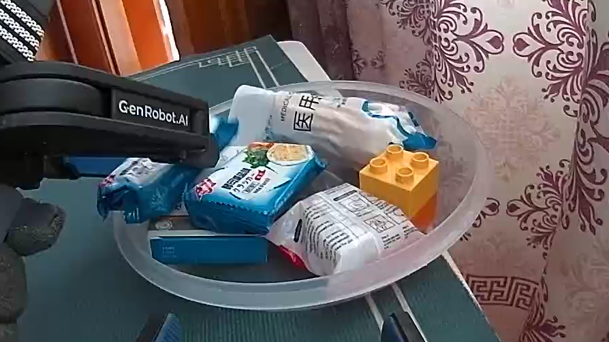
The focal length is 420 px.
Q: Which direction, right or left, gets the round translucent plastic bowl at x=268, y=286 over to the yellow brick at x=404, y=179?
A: Right.
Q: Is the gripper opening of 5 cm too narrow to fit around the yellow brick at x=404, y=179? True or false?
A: False.
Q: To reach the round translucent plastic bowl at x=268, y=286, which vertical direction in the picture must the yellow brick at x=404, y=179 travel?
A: Down.
